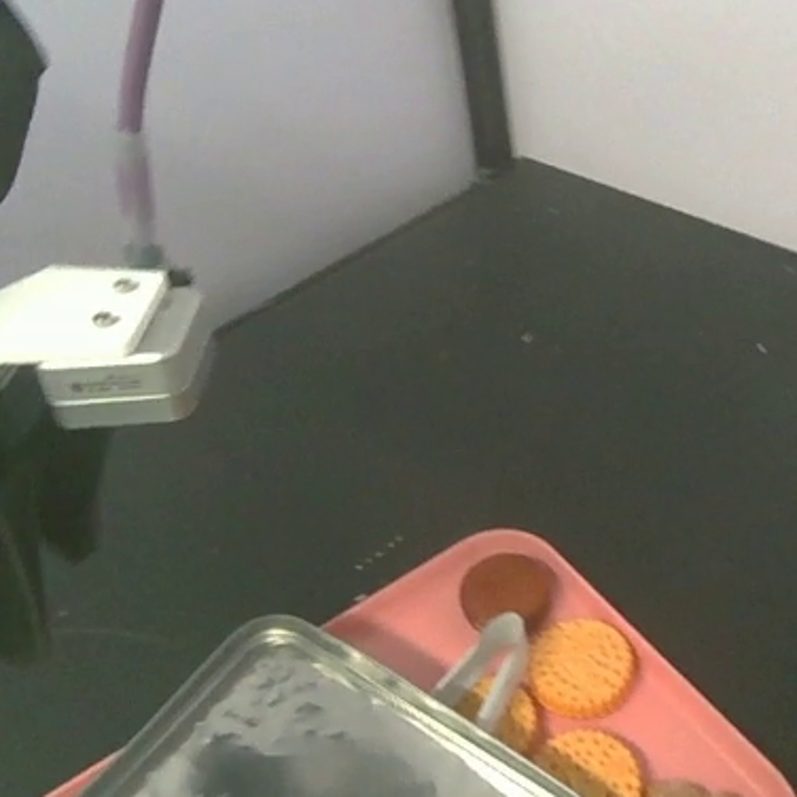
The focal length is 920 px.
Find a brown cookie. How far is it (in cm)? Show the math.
Pixel: (505, 586)
Opposite edges: (460, 588), (551, 595)
Size in pixels = √((551 − 460)² + (595 − 588)²) = 91 px
Real size ≈ 4.5 cm
Depth = focal length × real size / size in pixels = 920 × 4.5 / 91 = 45.5 cm
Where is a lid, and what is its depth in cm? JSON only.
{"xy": [299, 759], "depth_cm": 35.8}
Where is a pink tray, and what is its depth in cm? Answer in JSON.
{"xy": [405, 626], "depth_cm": 45.3}
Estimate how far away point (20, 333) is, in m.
0.267
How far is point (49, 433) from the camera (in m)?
0.273
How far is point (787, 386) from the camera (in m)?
0.570
